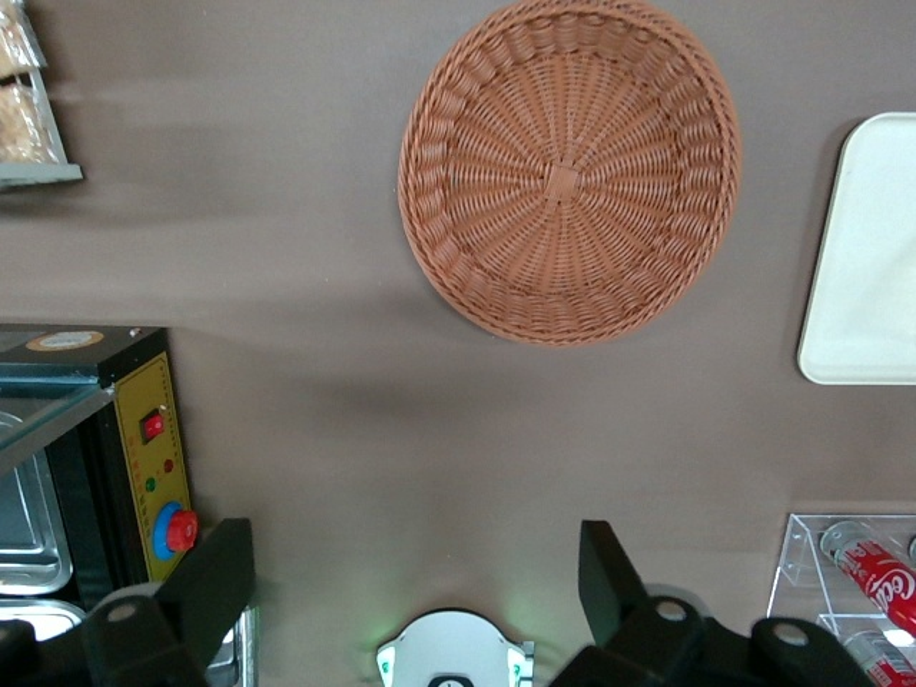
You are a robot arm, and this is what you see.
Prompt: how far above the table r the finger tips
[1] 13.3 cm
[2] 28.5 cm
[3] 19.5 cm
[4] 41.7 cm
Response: [4] 41.7 cm

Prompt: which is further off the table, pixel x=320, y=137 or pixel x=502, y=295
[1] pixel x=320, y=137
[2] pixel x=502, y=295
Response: [2] pixel x=502, y=295

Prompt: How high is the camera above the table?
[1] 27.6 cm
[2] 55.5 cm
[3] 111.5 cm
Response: [2] 55.5 cm

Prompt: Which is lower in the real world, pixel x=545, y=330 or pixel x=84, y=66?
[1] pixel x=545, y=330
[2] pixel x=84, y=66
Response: [2] pixel x=84, y=66

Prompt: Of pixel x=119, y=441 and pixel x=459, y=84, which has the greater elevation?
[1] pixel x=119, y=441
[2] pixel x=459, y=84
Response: [1] pixel x=119, y=441

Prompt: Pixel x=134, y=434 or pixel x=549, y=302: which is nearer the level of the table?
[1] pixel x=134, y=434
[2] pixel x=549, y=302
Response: [2] pixel x=549, y=302

